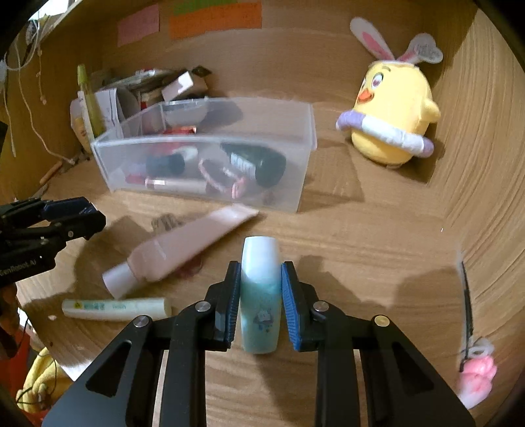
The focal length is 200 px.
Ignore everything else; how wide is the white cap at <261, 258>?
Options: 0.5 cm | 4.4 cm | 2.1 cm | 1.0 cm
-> 2.1 cm
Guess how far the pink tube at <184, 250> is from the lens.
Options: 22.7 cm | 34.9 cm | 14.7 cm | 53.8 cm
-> 14.7 cm
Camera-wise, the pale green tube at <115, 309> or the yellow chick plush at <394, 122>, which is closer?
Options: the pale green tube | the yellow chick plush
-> the pale green tube
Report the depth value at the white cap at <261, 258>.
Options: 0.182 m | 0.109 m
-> 0.109 m
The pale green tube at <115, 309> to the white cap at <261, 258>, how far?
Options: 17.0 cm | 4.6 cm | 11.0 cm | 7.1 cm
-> 11.0 cm
